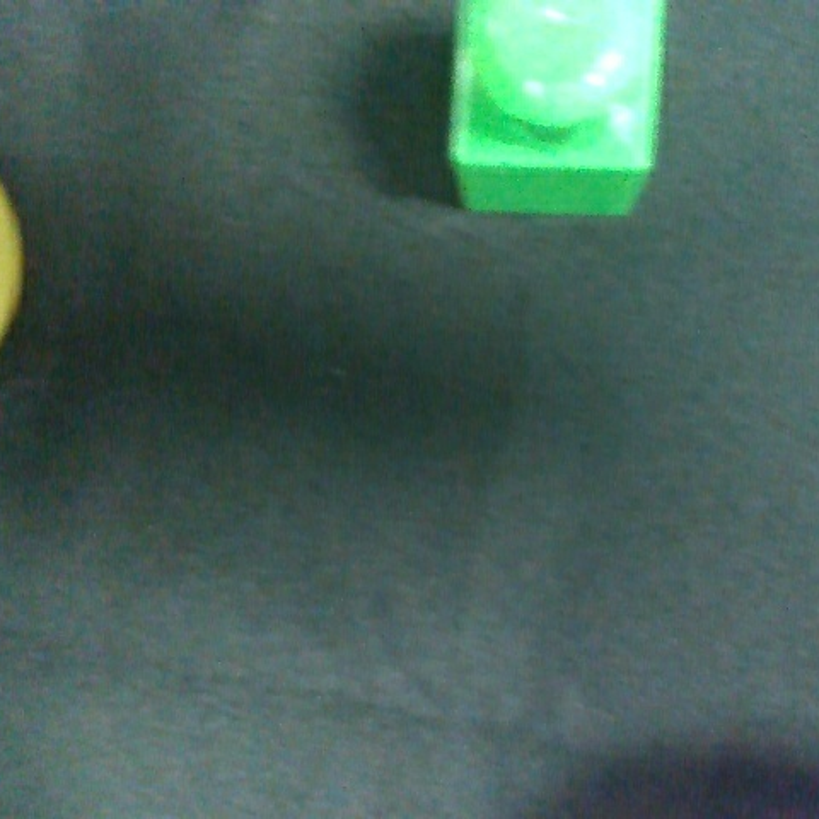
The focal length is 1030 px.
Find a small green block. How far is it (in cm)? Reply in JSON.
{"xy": [558, 77], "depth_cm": 14.3}
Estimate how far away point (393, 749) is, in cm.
20.1
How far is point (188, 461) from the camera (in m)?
0.20
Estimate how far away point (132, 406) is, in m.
0.20
